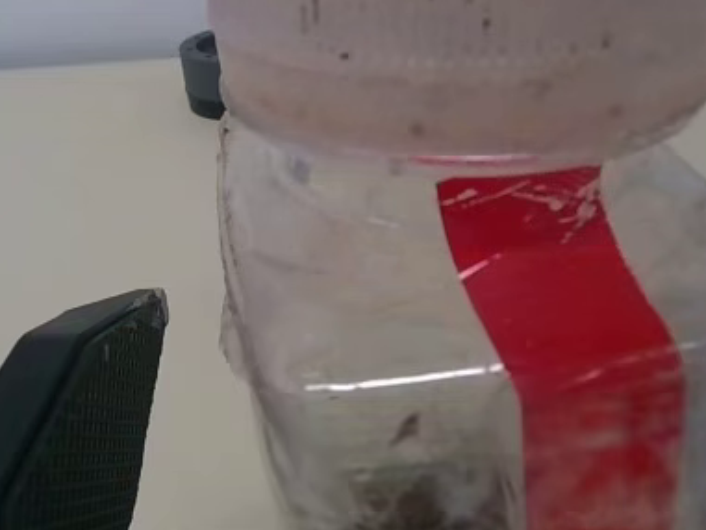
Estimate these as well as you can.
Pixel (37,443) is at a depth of 2.5 inches.
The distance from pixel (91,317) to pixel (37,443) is 0.9 inches.
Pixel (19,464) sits 2.4 inches from the camera.
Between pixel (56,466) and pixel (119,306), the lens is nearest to pixel (56,466).
